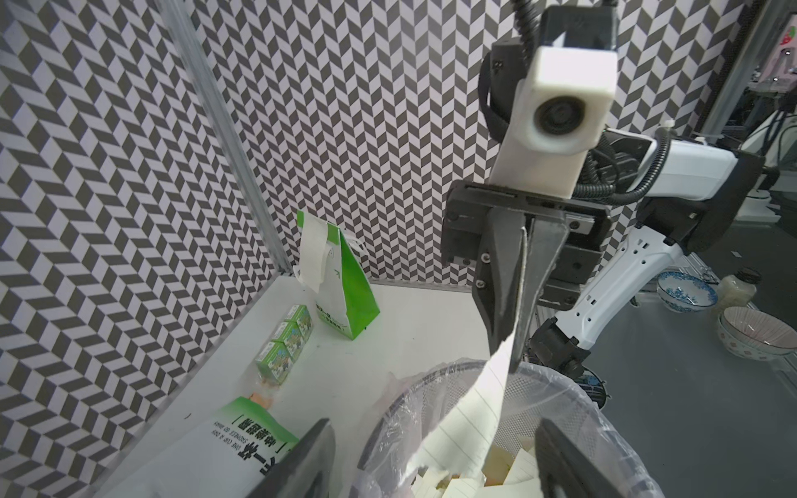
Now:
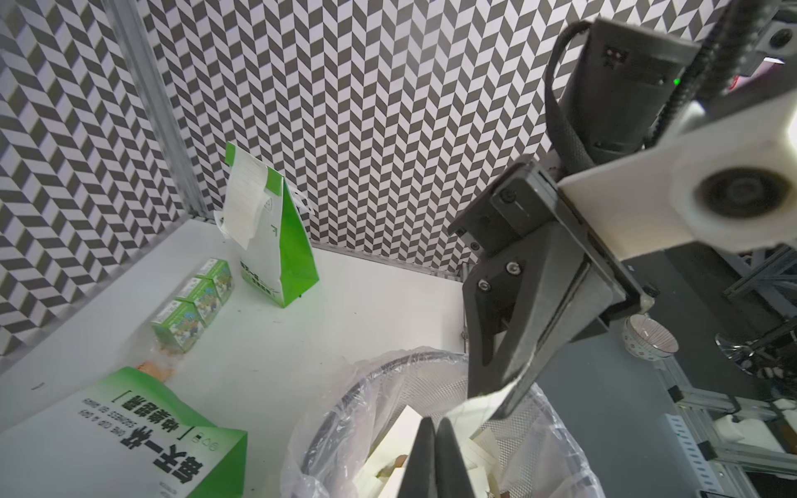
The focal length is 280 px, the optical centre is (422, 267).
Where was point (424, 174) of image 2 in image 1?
hidden
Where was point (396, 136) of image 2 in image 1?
[431, 173]
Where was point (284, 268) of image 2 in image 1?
[348, 305]
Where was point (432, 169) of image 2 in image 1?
hidden
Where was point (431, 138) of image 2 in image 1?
[463, 167]
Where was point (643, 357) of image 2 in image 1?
[751, 357]
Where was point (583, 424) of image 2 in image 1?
[681, 442]
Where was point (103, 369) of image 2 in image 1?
[227, 400]
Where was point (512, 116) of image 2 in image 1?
hidden
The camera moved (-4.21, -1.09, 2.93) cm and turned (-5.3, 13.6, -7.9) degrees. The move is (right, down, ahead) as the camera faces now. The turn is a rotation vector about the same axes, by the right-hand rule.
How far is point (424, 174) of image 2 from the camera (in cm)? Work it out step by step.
In image 1: hidden, so can't triangulate
Depth ≈ 63.9 cm
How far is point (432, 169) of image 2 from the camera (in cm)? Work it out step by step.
In image 1: hidden, so can't triangulate
Depth ≈ 63.1 cm
